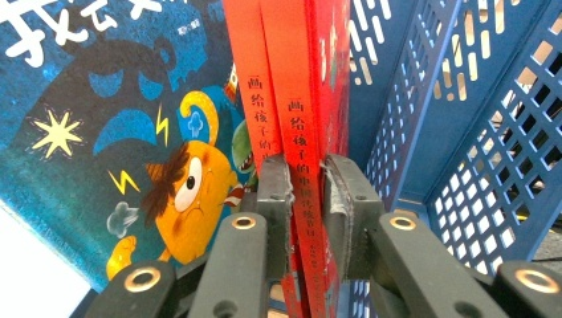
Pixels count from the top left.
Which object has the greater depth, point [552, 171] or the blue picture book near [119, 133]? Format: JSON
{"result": "point [552, 171]"}

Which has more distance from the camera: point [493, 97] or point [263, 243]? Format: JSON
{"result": "point [493, 97]"}

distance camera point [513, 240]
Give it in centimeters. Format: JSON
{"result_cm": 18.8}

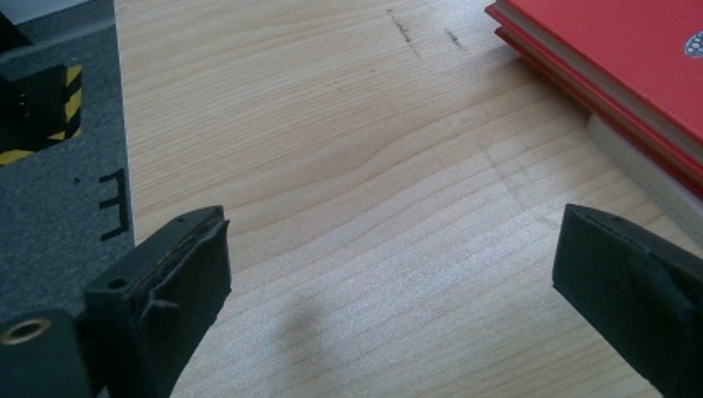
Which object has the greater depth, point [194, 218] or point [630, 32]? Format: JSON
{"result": "point [630, 32]"}

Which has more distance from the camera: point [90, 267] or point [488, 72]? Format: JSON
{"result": "point [90, 267]"}

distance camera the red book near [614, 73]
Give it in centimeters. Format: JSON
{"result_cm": 12.2}

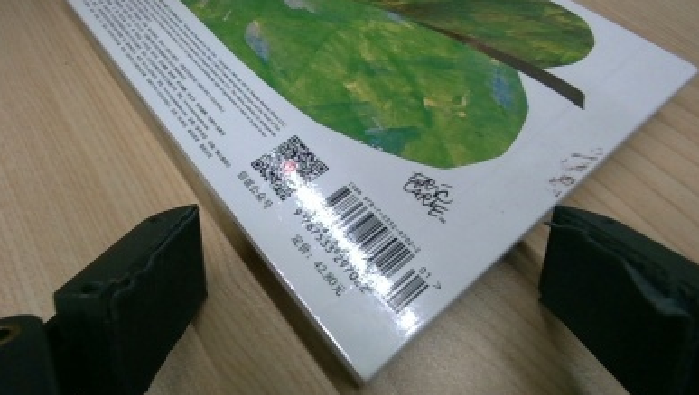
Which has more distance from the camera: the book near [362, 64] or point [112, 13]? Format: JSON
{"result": "point [112, 13]"}

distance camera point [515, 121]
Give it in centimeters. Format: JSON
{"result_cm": 9.9}

